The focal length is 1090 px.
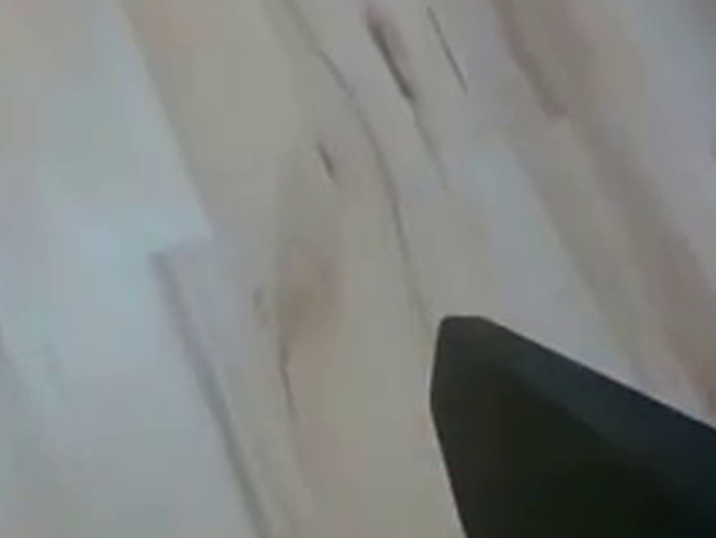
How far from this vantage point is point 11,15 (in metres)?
0.32

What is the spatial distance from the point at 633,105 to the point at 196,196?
0.515 feet

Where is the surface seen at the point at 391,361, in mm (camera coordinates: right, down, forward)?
(8, 27, 342)

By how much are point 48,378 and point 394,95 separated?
14.4 centimetres

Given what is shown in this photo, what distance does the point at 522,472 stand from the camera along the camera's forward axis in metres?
0.10

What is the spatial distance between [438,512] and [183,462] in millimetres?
77

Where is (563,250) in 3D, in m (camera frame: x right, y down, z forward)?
(0.062, -0.007, 0.372)

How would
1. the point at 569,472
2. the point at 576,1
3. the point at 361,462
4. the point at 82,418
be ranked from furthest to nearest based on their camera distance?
1. the point at 576,1
2. the point at 361,462
3. the point at 82,418
4. the point at 569,472

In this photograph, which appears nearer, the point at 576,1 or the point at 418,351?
the point at 418,351

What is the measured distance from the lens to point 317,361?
1.091 ft

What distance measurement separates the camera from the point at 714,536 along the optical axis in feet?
0.24

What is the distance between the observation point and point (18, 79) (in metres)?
0.32

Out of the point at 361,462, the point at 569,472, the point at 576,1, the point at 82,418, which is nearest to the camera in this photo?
the point at 569,472

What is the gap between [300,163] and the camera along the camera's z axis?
34.4 cm

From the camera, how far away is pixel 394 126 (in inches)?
14.14

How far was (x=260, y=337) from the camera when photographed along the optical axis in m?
0.33

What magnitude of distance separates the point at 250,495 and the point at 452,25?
168 mm

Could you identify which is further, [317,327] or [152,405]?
[317,327]

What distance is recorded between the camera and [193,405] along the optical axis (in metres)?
0.32

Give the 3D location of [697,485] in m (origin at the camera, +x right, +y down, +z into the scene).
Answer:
(0.021, 0.013, 0.077)

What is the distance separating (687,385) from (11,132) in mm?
224

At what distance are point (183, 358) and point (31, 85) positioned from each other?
9.3cm
